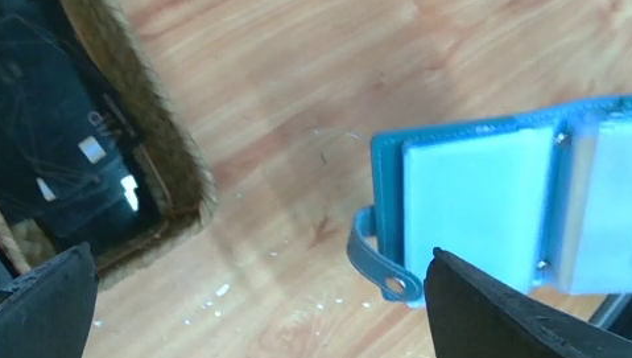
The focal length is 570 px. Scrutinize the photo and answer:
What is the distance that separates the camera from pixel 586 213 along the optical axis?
255 millimetres

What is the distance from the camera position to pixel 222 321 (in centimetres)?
31.3

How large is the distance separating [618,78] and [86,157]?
19.52 inches

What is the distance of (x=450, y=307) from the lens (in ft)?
0.43

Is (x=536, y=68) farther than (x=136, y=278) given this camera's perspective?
Yes

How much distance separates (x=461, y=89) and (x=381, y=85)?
0.249 ft

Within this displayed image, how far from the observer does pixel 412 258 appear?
0.869 ft

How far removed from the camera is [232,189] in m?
0.33

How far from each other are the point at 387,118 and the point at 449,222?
0.15 metres

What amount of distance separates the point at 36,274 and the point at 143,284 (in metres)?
0.19

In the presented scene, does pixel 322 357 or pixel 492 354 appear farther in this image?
pixel 322 357

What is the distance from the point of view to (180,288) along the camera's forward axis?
30.3cm

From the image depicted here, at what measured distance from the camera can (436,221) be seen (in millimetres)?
256

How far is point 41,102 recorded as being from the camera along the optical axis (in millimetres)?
262

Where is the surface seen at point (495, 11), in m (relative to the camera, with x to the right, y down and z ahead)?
(0.143, -0.134, 0.474)

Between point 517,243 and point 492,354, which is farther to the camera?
point 517,243

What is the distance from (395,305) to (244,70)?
0.18 metres

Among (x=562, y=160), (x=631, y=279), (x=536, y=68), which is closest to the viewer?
(x=562, y=160)

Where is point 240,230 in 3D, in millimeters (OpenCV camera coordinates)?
(-44, 30, 327)

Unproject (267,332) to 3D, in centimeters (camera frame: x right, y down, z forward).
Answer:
(-2.9, 8.9, 32.8)

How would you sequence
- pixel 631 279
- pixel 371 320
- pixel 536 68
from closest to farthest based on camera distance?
pixel 631 279 < pixel 371 320 < pixel 536 68

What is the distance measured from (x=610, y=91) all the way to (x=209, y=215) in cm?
44.7

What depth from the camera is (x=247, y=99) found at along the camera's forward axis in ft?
1.12
